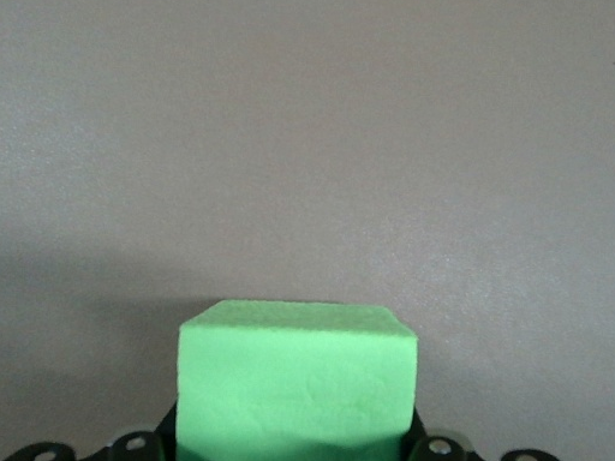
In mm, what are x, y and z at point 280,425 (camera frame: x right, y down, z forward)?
(-7, 49, 115)

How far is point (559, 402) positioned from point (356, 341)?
0.133m

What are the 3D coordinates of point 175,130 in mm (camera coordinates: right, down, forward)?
(-51, -39, 184)

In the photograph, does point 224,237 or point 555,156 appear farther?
point 555,156

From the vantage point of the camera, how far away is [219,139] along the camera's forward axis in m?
0.186

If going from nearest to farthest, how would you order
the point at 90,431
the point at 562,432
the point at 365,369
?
the point at 365,369
the point at 90,431
the point at 562,432

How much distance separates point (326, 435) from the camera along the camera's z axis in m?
0.116

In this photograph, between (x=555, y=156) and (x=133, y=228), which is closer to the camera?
(x=133, y=228)

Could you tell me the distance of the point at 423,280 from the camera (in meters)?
0.192

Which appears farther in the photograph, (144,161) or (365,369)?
(144,161)

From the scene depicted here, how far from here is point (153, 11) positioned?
0.187 m

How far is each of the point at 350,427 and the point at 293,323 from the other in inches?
1.20

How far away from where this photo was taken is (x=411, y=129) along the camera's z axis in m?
0.197

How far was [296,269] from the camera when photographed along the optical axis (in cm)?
18.5

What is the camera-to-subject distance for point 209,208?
0.183 meters

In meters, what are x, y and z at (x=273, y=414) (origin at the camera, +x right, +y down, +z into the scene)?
(-0.008, 0.046, 0.115)

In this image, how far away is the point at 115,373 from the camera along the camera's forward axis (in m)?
0.173

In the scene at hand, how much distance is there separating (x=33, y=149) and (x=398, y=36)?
0.501ft

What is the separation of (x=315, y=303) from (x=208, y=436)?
7.8cm

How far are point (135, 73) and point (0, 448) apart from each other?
0.474 feet

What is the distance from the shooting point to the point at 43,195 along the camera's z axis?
0.576 feet

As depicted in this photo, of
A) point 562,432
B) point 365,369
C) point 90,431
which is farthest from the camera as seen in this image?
point 562,432

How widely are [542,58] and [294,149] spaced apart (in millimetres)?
123
